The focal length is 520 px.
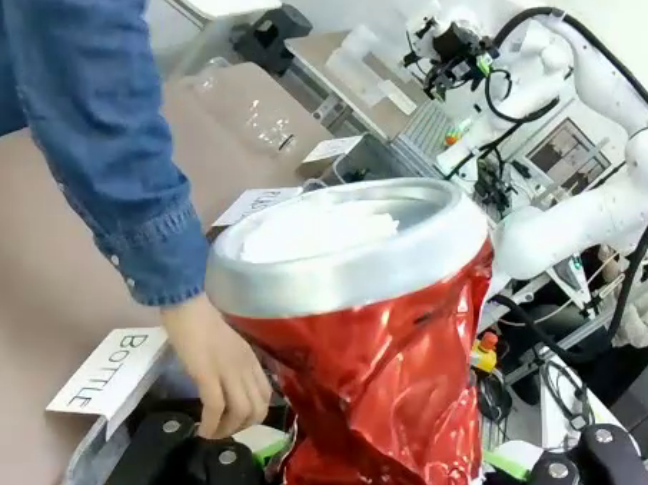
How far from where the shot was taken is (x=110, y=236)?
1.424ft

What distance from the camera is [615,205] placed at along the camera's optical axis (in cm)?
87.9

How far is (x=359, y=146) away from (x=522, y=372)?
28.98 inches

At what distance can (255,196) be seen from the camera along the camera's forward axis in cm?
78.6

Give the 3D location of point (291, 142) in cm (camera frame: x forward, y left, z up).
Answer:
(110.0, 7.1, 21.5)

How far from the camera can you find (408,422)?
0.289ft

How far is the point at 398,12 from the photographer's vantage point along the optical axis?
3725 mm

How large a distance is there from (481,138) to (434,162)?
0.25m

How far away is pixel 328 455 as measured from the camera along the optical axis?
9.1 centimetres

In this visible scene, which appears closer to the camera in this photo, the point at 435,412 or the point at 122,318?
the point at 435,412

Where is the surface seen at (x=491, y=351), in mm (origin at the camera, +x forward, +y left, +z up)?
(1202, -408, -263)

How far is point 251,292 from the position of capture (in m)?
0.09

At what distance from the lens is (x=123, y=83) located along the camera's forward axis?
40.7cm

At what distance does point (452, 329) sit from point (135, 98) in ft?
1.32

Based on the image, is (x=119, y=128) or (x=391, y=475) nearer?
(x=391, y=475)

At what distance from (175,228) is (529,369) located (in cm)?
113.7

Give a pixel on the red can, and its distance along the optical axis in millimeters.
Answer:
[379,391], 85 millimeters

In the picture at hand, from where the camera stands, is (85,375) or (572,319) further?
(572,319)
